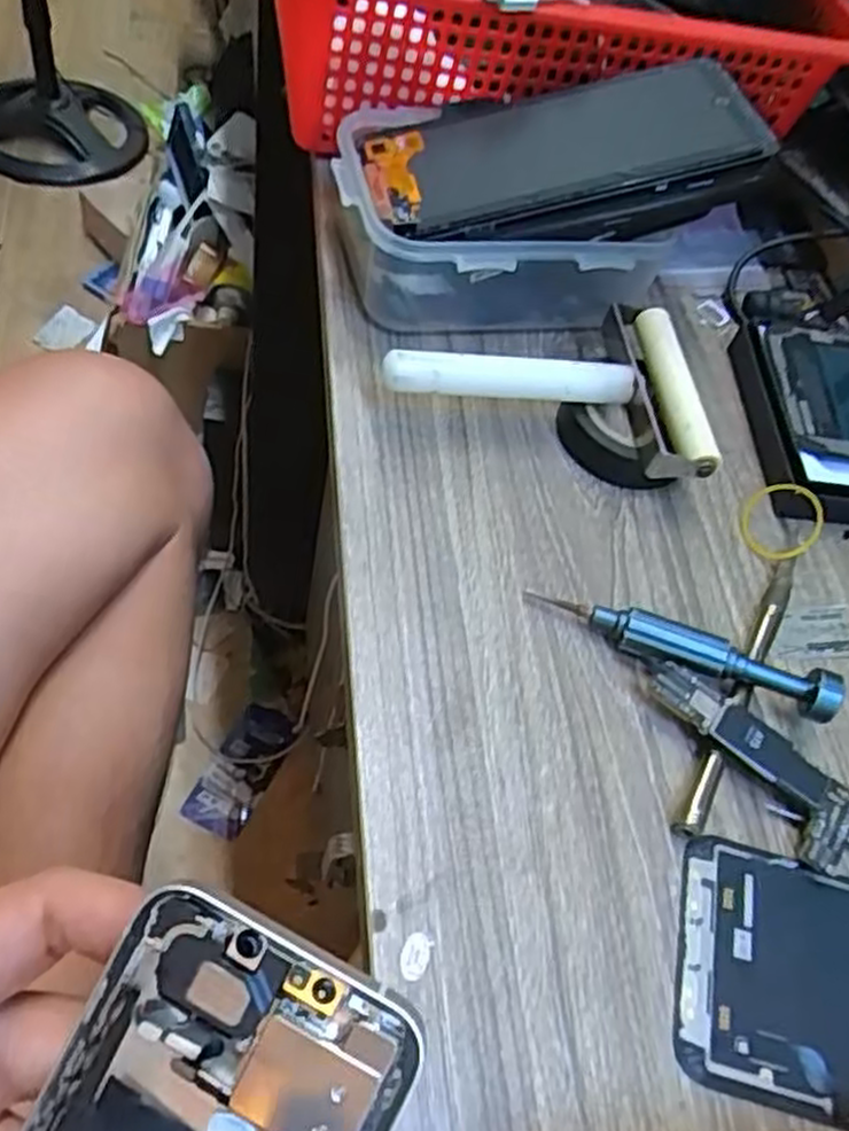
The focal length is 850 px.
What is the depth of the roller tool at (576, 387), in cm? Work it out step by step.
Edges: (386, 387), (675, 329)
Real span parallel to the image plane ~ 11.7 cm
Span in pixels = sqrt((675 - 386)**2 + (387 - 329)**2) = 295 px
Distance from the camera = focal length * real span / span in pixels = 850 * 11.7 / 295 = 33.7 cm
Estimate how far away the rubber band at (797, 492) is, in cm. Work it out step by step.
Edges: (738, 523), (824, 523)
Real span parallel to the image plane ~ 3.4 cm
Span in pixels = 824 - 738 = 86 px
Distance from the camera = focal length * real span / span in pixels = 850 * 3.4 / 86 = 33.6 cm
